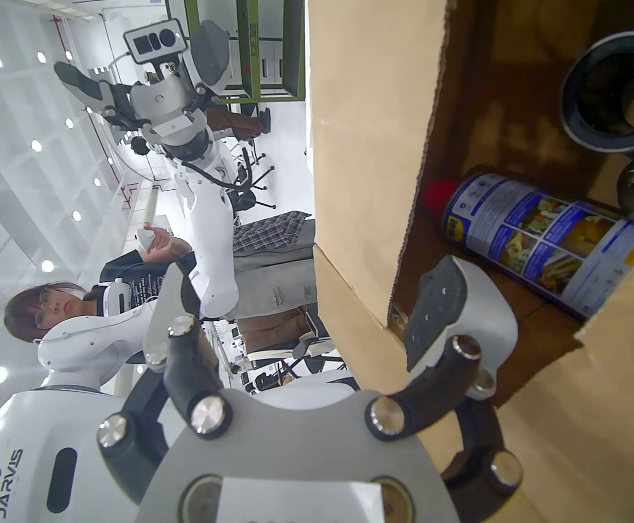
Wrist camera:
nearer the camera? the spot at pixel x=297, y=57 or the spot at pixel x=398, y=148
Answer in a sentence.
Checking the spot at pixel x=297, y=57 against the spot at pixel x=398, y=148, the one with less depth is the spot at pixel x=398, y=148.

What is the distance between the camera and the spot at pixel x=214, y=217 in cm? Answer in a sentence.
Seen from the camera, the spot at pixel x=214, y=217 lies at a depth of 42 cm.

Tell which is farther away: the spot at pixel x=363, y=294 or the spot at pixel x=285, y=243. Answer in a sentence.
Of the spot at pixel x=363, y=294 and the spot at pixel x=285, y=243, the one with the larger depth is the spot at pixel x=285, y=243.

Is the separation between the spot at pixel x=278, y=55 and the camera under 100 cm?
no

